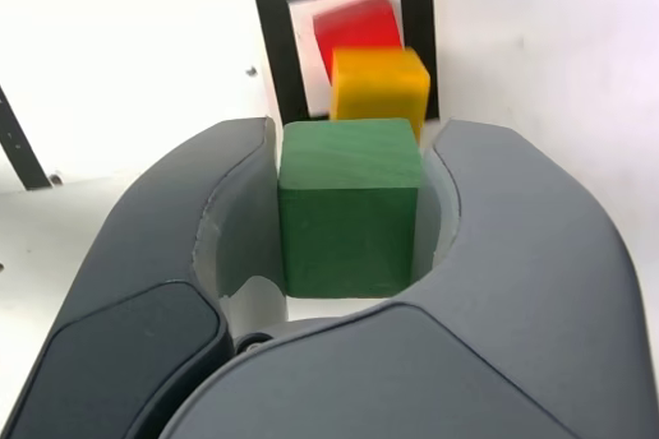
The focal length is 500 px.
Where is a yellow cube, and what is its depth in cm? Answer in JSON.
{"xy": [383, 82], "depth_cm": 21.6}
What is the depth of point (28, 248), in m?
0.38
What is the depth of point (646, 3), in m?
0.27
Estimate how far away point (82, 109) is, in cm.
31.9
